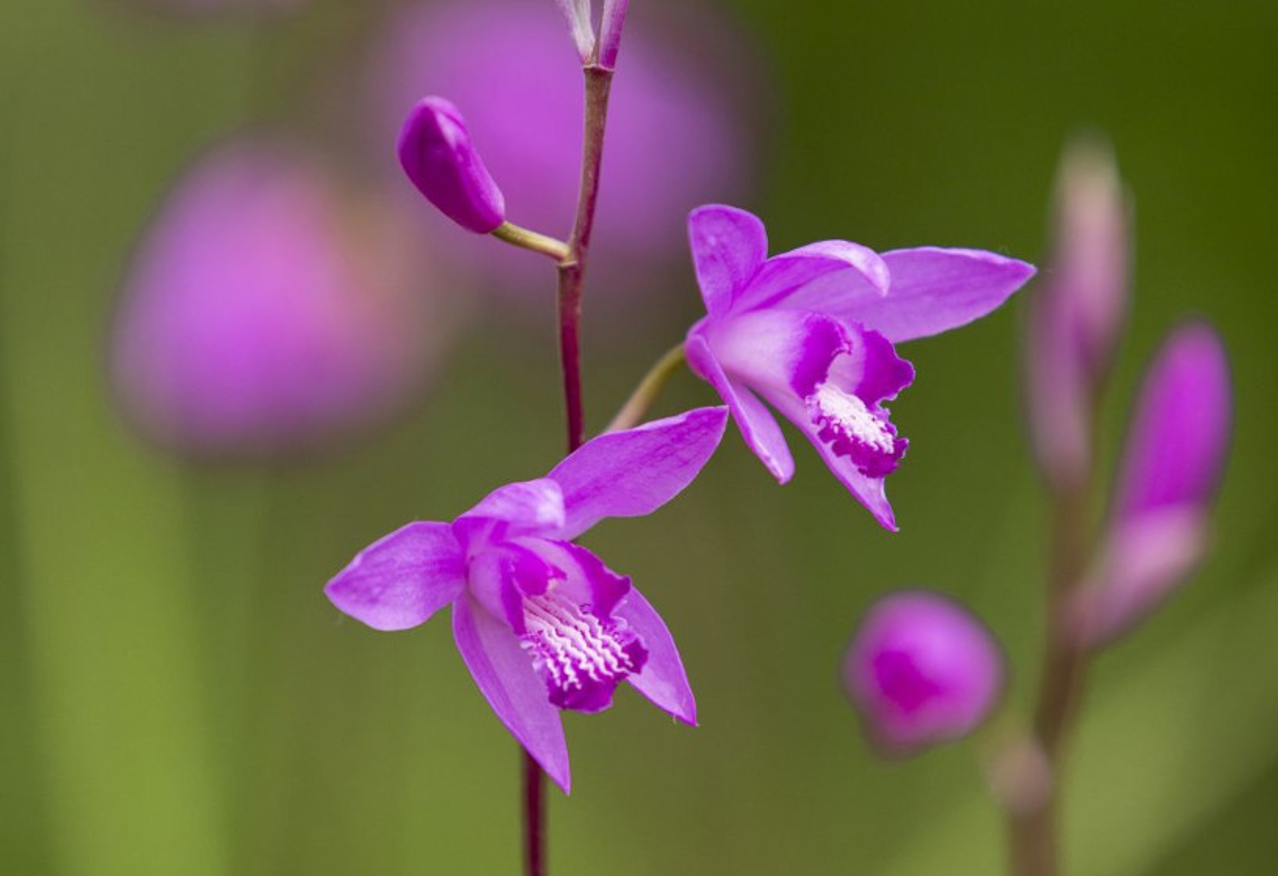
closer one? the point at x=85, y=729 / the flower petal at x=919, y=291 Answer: flower petal at x=919, y=291
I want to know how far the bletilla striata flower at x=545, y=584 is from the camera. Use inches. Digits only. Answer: 10.0
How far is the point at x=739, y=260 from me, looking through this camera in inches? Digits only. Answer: 9.8
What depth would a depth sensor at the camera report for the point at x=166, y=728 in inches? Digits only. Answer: 15.7
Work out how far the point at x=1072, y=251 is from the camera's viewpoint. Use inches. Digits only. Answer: 13.4
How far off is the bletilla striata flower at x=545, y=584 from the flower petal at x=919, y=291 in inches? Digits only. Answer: 2.1
